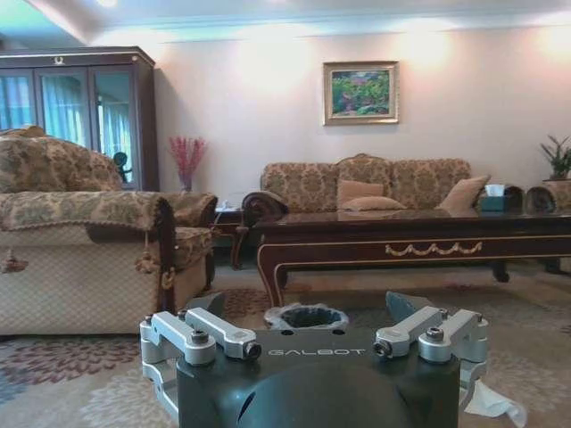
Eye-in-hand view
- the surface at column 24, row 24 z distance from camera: 342 centimeters.
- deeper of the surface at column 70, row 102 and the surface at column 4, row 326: The surface at column 70, row 102.
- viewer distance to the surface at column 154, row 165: 381 centimeters.
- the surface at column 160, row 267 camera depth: 159 centimeters.
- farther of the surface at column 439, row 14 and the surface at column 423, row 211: The surface at column 439, row 14.
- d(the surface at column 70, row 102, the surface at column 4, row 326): 272 centimeters.
